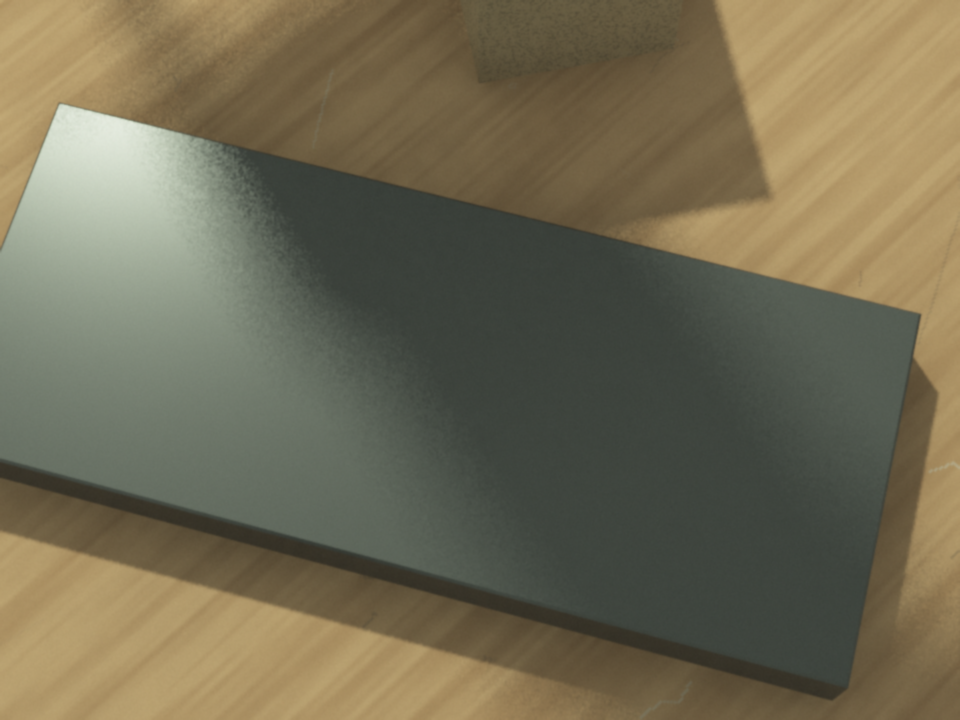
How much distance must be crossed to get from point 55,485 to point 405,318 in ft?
0.348

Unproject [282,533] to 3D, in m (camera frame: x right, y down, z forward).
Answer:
(-0.052, 0.046, 0.445)

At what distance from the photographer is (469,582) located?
0.440 metres

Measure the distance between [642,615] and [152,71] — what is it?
8.87 inches

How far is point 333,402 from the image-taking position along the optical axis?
1.499 feet

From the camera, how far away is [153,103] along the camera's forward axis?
51.4cm

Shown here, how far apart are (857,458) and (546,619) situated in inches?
3.69

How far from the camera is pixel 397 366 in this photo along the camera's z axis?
1.510ft

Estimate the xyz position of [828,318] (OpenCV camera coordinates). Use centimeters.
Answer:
(9.6, -1.1, 46.5)

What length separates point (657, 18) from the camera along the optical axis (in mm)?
500

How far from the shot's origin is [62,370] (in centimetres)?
46.0

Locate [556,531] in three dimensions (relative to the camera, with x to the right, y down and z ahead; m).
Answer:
(0.020, 0.045, 0.445)

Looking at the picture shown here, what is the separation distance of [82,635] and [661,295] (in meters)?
0.184

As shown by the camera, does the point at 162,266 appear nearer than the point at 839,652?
No

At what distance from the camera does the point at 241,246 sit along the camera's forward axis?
47.3 cm

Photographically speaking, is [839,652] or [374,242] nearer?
[839,652]

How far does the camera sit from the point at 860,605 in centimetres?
43.8

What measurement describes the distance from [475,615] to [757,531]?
0.262ft

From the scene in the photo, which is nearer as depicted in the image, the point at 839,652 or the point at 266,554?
the point at 839,652

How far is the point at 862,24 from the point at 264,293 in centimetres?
20.5

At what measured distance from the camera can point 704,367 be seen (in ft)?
1.509
